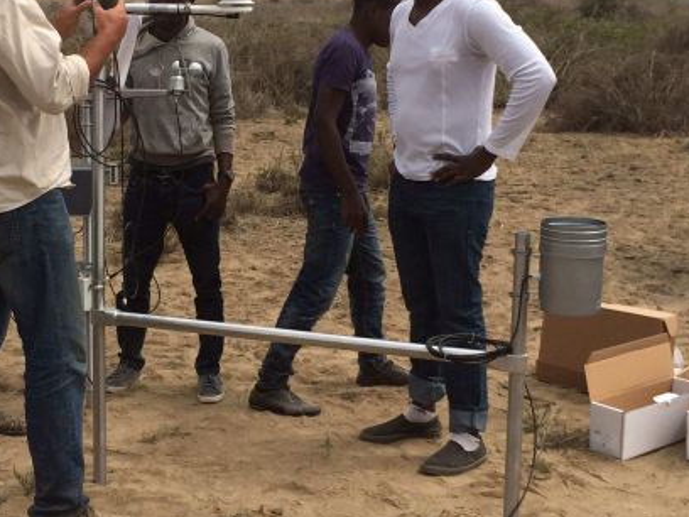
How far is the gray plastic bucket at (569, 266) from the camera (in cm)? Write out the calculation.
Edges: (572, 216), (572, 317)
True span: about 26.5 cm
Apparent span = 317 - 216 = 101 px
Focal length: about 1120 px
Depth = focal length * true span / apparent span = 1120 * 26.5 / 101 = 293.9 cm
